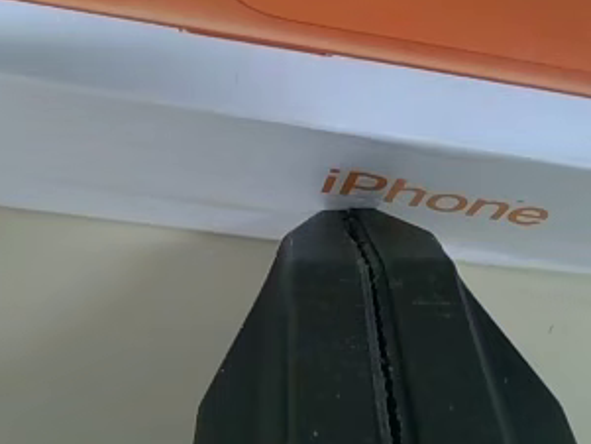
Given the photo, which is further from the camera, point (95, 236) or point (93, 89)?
point (95, 236)

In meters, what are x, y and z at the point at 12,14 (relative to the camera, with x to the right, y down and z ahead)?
(-0.030, -0.022, 0.080)

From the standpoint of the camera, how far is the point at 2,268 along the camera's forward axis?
10.6 cm

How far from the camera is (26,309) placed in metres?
0.105

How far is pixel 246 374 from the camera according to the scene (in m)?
0.069

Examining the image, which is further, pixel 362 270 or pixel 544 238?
pixel 544 238

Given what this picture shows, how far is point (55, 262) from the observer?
0.351ft

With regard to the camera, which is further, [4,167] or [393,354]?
[4,167]

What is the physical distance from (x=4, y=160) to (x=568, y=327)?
0.272 feet

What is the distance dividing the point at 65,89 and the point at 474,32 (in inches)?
1.79

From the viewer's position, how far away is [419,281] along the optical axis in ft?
0.242

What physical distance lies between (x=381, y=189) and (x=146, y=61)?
1.26 inches

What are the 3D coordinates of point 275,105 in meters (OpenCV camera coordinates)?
(-0.002, -0.012, 0.080)

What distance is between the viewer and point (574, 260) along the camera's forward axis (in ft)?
0.361

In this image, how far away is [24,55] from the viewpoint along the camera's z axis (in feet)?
0.256

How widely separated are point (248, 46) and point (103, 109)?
1.7 cm

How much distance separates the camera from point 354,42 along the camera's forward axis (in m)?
0.084

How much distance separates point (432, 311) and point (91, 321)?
5.3 centimetres

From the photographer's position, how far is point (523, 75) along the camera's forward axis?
0.282ft

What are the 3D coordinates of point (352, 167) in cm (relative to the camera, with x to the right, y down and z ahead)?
(0.6, -0.6, 8.9)
